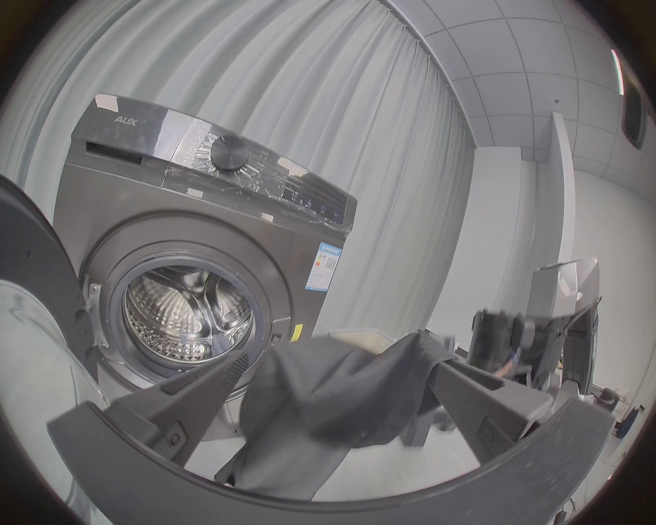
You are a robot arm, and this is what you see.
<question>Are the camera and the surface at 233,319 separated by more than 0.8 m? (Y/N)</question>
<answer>N</answer>
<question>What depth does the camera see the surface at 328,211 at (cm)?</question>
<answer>About 36.6 cm</answer>
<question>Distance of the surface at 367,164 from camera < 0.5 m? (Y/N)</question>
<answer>N</answer>
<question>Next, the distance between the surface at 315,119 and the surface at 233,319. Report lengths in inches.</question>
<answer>About 38.3 in</answer>
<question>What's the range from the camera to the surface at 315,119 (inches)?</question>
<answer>About 28.2 in</answer>
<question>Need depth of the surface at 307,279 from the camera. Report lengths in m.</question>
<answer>About 0.391 m</answer>
